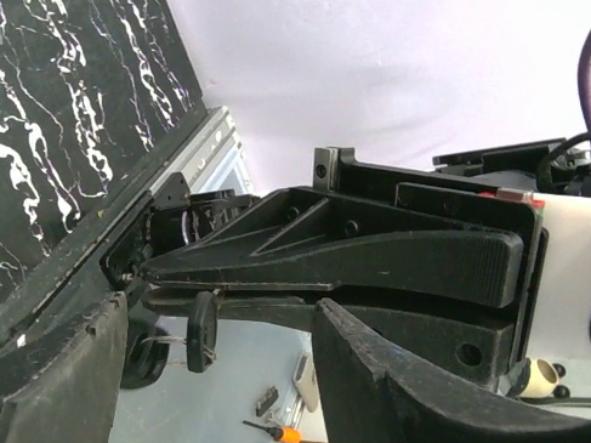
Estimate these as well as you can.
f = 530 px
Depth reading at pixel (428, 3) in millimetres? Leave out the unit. 685
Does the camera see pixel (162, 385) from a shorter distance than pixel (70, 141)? no
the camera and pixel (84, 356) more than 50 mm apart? yes
